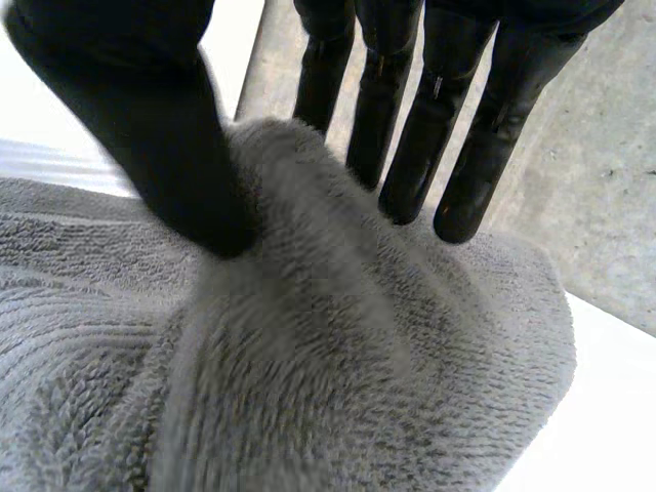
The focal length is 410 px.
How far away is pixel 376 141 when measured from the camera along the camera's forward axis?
0.148m

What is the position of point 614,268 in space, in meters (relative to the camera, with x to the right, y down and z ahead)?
(0.352, 0.031, 0.485)

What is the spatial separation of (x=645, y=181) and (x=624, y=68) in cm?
13.5

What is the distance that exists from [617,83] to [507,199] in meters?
0.178

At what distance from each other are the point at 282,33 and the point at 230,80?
0.138 meters

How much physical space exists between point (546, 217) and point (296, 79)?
504mm

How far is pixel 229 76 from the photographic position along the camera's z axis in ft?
2.633

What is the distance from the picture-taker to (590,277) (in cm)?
50.0

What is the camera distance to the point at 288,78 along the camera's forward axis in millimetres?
777

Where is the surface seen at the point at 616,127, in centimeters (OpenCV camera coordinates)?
(34.6, -13.6, 47.3)

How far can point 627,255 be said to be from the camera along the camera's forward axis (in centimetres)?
47.6

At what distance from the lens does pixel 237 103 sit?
2.773 feet

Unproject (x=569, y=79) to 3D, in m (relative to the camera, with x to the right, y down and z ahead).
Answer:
(0.305, -0.203, 0.498)

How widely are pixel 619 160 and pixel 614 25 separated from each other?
0.515 ft

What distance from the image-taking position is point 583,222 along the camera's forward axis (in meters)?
0.501

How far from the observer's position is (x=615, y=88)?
471mm

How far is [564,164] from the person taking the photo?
0.509 m

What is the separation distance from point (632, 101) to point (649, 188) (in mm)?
101
